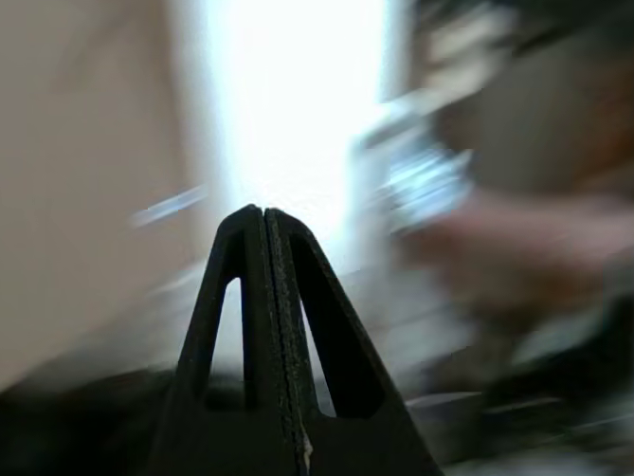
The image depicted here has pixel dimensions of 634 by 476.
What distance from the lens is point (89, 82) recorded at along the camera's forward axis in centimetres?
35.7

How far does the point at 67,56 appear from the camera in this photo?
1.118 feet

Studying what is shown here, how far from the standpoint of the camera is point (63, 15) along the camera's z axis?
0.337 m

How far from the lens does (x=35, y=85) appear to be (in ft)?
1.053

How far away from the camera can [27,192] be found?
32.1 cm

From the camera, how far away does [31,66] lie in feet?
1.043

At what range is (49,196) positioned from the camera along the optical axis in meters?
0.337

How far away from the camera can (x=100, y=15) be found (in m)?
0.363

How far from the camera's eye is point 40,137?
325mm
